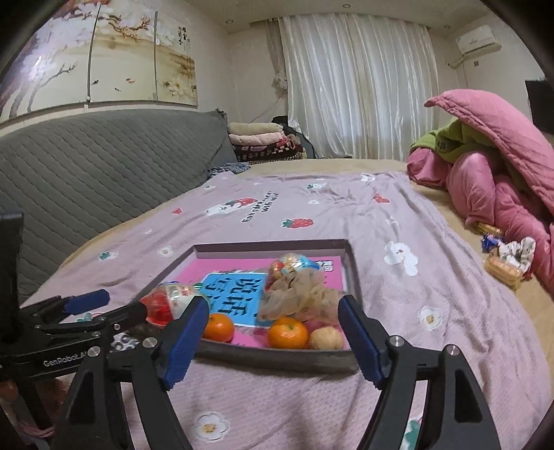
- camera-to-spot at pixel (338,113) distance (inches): 88.3
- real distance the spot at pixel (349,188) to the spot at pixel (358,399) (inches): 26.8
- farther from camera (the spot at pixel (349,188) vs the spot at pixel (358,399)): spot at pixel (349,188)
